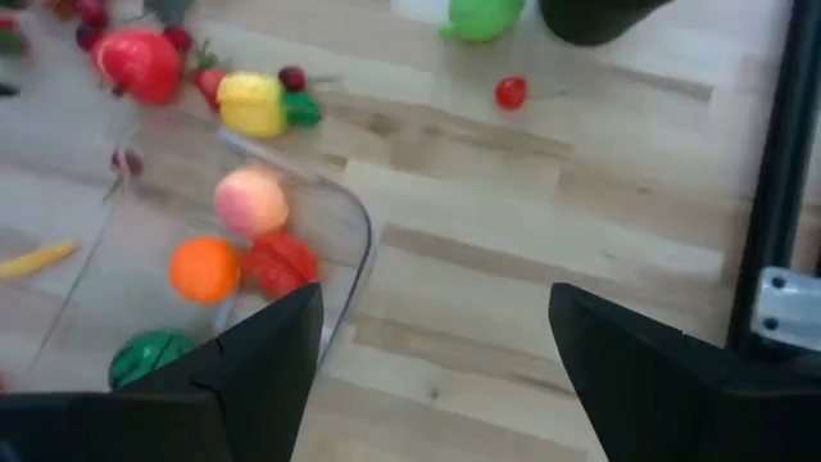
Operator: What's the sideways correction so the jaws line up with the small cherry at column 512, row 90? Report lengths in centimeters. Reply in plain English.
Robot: Seen from the wrist camera, the small cherry at column 512, row 90 is offset from the fingertips by 7.2 centimetres right.
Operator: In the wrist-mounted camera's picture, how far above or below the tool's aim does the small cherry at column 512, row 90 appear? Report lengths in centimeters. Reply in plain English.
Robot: In the gripper frame, the vertical correction needed to align with the small cherry at column 512, row 90 is 4.3 centimetres up.
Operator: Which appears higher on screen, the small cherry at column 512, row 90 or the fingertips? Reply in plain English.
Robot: The small cherry at column 512, row 90 is higher in the image.
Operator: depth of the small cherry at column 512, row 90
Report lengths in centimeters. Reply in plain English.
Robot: Along the camera's viewing axis, the small cherry at column 512, row 90 is 32.9 centimetres out.
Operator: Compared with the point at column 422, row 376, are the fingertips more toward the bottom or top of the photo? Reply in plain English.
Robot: The fingertips are nearer the top of the photo than the point at column 422, row 376.
